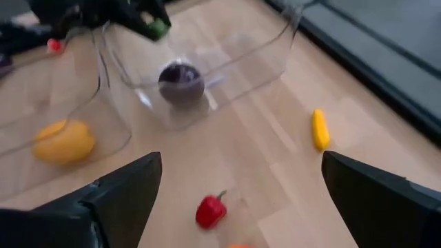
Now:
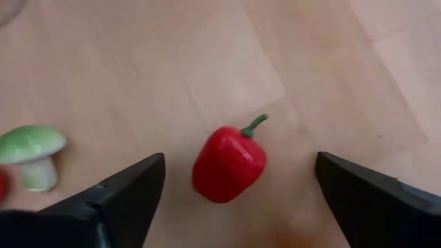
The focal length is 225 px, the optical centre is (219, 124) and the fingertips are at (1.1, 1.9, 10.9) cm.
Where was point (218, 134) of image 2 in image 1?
[206, 198]
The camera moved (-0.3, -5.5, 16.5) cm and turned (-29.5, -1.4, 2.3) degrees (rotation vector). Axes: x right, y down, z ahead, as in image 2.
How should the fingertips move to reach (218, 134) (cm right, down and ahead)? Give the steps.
In image 1: (206, 198)
Lens distortion: small
Corrected for the turn = (206, 198) rotated by (29.5, 1.4, -2.3) degrees = (213, 79)
Shift in y = 79 − 134 = -55 px
Pixels from centre = 79 − 124 = -45 px
Depth = (focal length × move down − pixels from centre × move ahead) ÷ shift = (225 × (-5.5) − (-45) × 16.5) ÷ (-55) = (-1237.5 − (-742.5)) ÷ (-55) = -495 ÷ (-55) = 9.0 cm
Right of the camera = (x − centre x) × depth ÷ focal length = (218 − 219) × 9.0 ÷ 225 = 0.0 cm
Down from the camera = (y − centre y) × depth ÷ focal length = (134 − 124) × 9.0 ÷ 225 = 0.4 cm
From the fingertips = (right, down, depth) − fingertips = (0.0, 0.4, 9.0) − (1.1, 1.9, 10.9) = (-1.1, -1.5, -1.9) cm
Between the fingers? no
